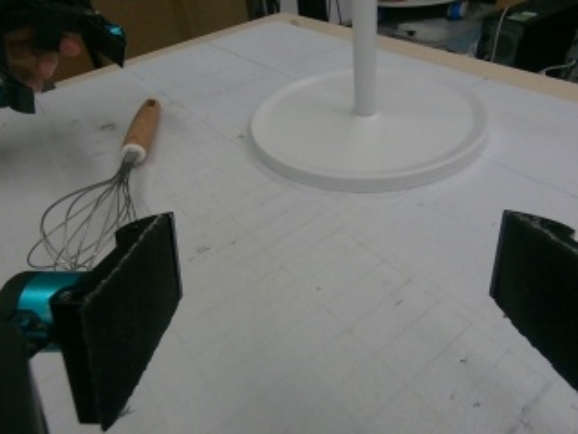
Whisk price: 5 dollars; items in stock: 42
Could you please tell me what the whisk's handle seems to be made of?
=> Wood, it seems
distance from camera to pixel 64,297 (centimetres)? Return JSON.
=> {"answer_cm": 6.3}
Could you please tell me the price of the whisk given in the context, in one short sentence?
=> The whisk's price is 5 dollars.
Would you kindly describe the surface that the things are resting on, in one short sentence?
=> They are resting on a white tabletop with faint grid lines and some dark marks.
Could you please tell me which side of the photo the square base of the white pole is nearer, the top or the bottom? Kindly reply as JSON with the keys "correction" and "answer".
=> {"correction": "The base of the white pole is round, not square.", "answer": "top"}
